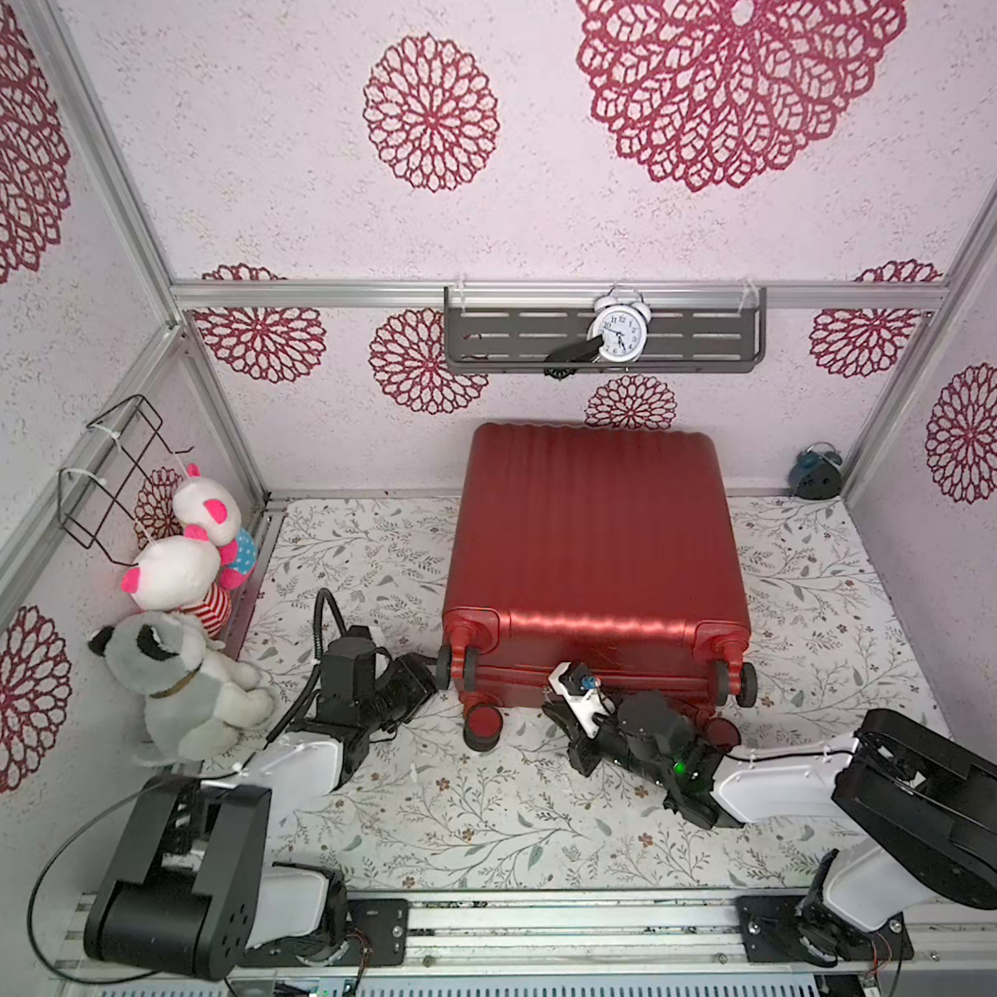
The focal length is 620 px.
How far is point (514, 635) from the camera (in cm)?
77.0
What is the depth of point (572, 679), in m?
0.730
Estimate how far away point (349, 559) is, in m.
1.138
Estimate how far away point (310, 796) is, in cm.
59.6
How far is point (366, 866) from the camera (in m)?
0.805
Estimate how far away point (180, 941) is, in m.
0.413
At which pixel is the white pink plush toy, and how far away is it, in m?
(208, 511), 0.935 m
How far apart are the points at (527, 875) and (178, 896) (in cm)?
48.1
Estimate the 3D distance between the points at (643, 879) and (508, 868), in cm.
17.5
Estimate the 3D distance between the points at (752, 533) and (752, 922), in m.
0.664
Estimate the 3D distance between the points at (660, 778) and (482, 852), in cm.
27.7
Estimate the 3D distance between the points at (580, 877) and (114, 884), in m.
0.545
